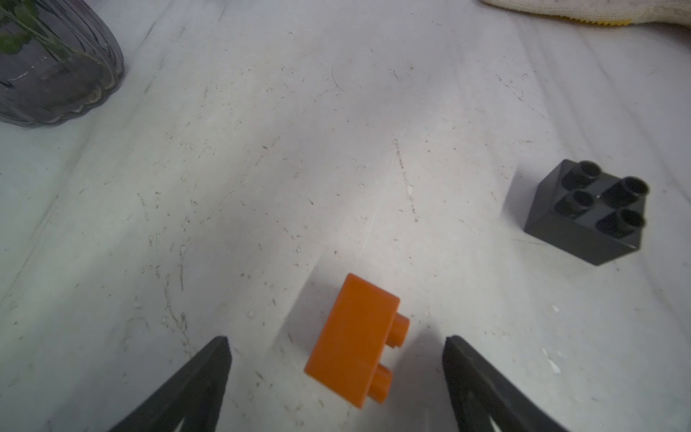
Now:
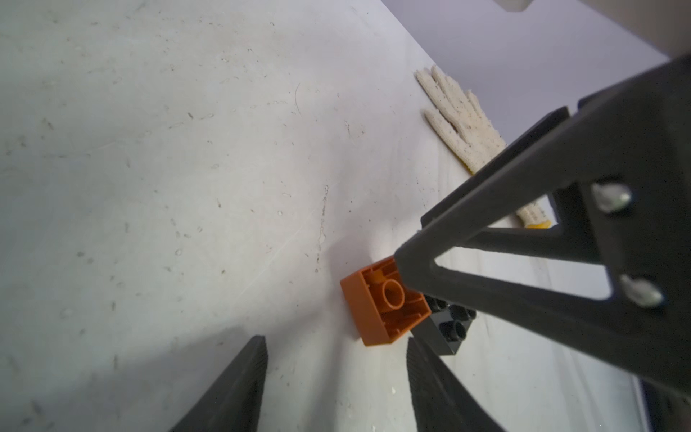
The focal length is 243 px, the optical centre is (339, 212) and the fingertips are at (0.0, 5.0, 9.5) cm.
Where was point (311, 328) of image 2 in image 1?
[432, 273]
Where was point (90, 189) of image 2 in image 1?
[230, 231]
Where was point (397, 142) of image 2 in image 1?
[455, 51]
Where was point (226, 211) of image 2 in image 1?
[318, 204]
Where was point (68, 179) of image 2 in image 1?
[217, 230]
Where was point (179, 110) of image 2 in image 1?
[256, 148]
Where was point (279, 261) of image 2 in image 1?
[378, 226]
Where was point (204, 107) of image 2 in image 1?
[271, 135]
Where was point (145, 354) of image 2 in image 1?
[306, 328]
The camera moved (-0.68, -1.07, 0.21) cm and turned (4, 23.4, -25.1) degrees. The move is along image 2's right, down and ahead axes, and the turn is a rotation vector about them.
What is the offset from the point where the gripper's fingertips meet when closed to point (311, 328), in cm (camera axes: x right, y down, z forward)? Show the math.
Match in image 1: (432, 273)
Lens distortion: small, but non-square pixels can throw off triangulation
Depth ~ 11.4 cm
Right of the camera ~ -1.3 cm
Down from the camera ~ 5.1 cm
Offset = (right, down, depth) - fingertips = (-1.3, 5.1, 11.4) - (0.0, 5.0, 9.5) = (-1.3, 0.1, 1.9) cm
Between the fingers? no
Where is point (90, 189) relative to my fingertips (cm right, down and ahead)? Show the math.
Match in image 1: (230, 231)
Lens distortion: small, but non-square pixels can throw off triangulation
Depth ~ 9.5 cm
Right of the camera = (x - centre x) * depth / focal length = (90 - 339) * 9.5 / 243 = -9.7 cm
Down from the camera = (y - centre y) * depth / focal length = (189 - 212) * 9.5 / 243 = -0.9 cm
Offset = (right, down, depth) - fingertips = (-9.7, -0.9, 9.5) - (0.0, 5.0, 9.5) = (-9.7, -5.9, 0.0) cm
Between the fingers? no
